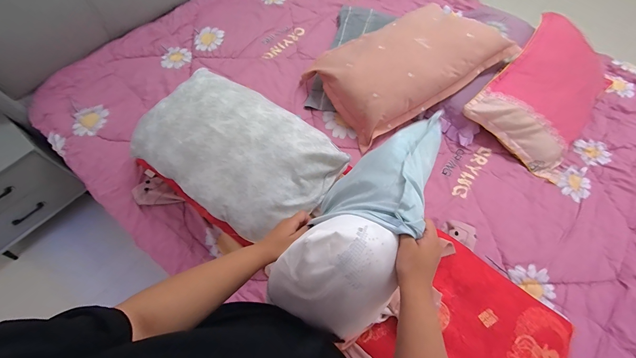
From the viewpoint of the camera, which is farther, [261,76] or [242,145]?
[261,76]

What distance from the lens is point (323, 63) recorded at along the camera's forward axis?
1052 mm

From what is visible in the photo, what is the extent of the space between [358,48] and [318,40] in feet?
1.003

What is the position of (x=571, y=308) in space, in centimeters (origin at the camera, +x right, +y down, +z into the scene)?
(68.8, 35.1, 78.2)

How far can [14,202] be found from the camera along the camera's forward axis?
3.731ft

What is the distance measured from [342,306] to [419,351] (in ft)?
0.389

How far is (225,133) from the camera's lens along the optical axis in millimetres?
727

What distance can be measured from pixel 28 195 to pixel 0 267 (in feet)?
1.533

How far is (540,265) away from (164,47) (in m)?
1.571

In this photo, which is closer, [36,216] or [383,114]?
[383,114]

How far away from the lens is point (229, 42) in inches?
48.86

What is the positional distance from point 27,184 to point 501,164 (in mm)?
1784

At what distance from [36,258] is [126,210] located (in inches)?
35.58

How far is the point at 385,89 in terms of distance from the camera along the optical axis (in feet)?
3.082

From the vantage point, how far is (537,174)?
987 millimetres

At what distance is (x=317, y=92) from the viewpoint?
3.727 feet

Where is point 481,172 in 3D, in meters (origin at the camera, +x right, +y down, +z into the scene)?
(0.563, -0.024, 0.992)

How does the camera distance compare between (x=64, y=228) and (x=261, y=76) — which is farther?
(x=64, y=228)

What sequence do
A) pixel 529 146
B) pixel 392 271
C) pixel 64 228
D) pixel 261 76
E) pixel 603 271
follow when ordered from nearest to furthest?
pixel 392 271 < pixel 603 271 < pixel 529 146 < pixel 261 76 < pixel 64 228

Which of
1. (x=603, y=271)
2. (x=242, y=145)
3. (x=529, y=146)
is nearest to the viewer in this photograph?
(x=242, y=145)

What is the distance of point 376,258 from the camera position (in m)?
0.398

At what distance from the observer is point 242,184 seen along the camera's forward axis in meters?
0.705

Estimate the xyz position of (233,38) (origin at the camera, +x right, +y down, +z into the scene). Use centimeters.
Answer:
(-36.5, -61.0, 125.0)
